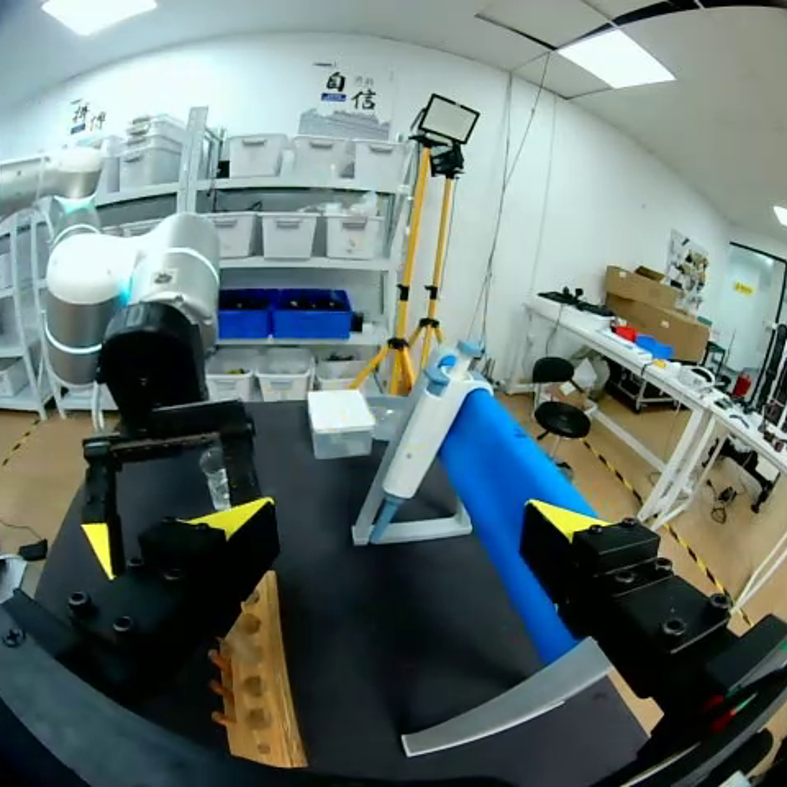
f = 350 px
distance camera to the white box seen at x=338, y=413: 23.2in
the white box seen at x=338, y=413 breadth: 4.3in
